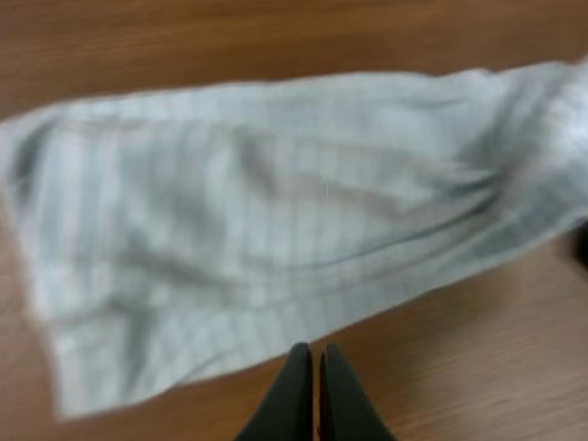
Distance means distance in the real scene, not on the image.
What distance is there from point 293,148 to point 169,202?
0.059m

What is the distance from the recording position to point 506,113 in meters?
0.198

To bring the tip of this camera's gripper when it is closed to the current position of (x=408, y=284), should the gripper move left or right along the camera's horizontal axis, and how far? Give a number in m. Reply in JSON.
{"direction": "right", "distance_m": 0.051}

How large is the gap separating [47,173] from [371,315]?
6.05 inches

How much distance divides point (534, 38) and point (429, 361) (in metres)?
0.178

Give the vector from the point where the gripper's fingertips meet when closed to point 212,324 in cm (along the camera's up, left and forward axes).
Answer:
(-1.2, 4.1, 8.4)

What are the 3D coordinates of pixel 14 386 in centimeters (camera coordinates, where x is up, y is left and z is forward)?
(-6.7, 11.3, 16.8)

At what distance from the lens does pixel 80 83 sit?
0.556ft

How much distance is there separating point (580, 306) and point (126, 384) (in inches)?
9.19

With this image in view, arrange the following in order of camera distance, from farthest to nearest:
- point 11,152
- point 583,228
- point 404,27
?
point 404,27 > point 11,152 > point 583,228

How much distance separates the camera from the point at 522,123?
19.8cm

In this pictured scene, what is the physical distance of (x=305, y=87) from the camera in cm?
18.4

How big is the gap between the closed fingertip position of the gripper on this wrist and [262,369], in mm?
96

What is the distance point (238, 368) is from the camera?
18.1cm

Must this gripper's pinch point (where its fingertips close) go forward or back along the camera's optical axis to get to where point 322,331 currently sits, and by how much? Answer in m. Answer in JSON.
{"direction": "forward", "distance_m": 0.092}

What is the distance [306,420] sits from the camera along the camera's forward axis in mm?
66

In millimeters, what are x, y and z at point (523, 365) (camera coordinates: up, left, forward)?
(-78, -123, 203)

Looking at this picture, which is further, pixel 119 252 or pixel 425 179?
pixel 425 179

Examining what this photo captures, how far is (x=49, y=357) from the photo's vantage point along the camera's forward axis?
0.556 ft

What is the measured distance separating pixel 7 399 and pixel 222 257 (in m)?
0.102

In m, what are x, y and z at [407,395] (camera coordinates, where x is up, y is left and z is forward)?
(-0.087, -0.057, 0.194)

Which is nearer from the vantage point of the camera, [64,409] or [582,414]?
[64,409]

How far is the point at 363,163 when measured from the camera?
0.618ft

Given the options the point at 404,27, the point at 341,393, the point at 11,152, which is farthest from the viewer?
the point at 404,27

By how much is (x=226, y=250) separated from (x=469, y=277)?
0.122 meters

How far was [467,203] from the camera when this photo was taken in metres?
0.197

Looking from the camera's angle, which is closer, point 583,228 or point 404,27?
point 583,228
